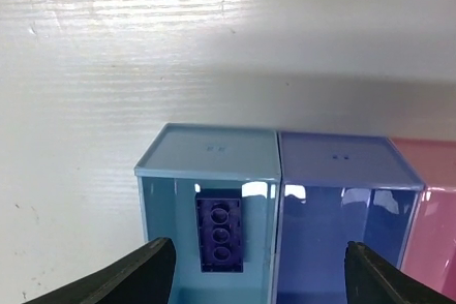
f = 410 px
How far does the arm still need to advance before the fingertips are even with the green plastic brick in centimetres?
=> not in the image
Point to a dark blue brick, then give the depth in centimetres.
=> (220, 231), 29.4 cm
